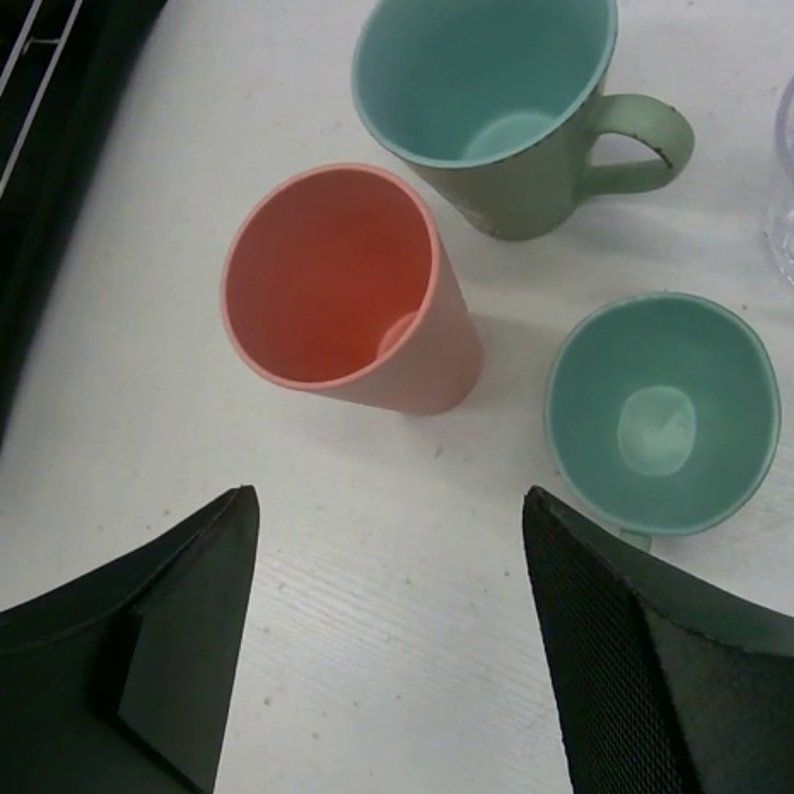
Which is safer from a crop that removes the bottom part of the photo, the teal mug or the salmon tumbler?
the teal mug

If a push sent the teal mug sliding away from the salmon tumbler, which direction would it head from the camera's viewpoint, left or right?
right

Which is nearer to bumping into the top border of the picture: the teal mug or the salmon tumbler?
the teal mug

